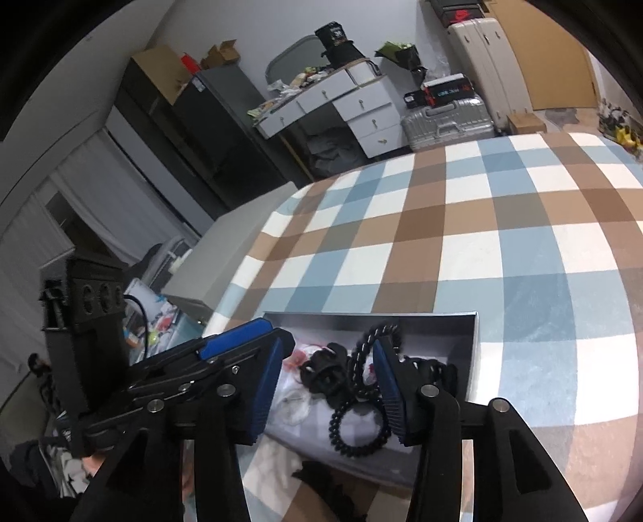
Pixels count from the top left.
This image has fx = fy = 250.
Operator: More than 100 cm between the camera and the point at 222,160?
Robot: yes
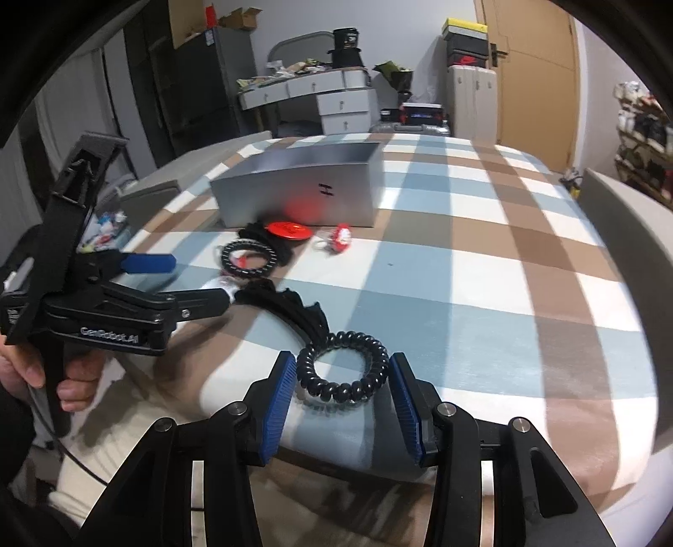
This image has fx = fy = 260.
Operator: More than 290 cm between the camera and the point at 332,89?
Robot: no
